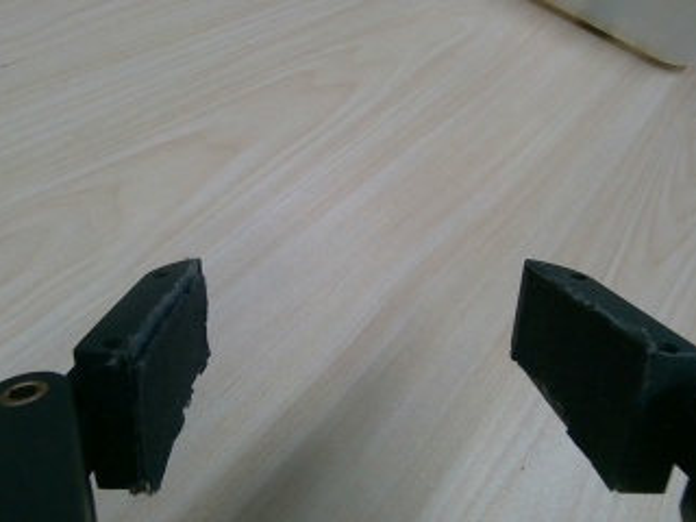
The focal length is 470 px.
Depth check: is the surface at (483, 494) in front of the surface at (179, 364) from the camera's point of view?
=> nope
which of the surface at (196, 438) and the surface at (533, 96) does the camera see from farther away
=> the surface at (533, 96)
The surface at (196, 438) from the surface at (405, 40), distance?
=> 10.0 inches
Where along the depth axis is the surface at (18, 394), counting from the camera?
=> 2.5 inches
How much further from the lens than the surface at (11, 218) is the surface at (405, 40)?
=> 4.9 inches
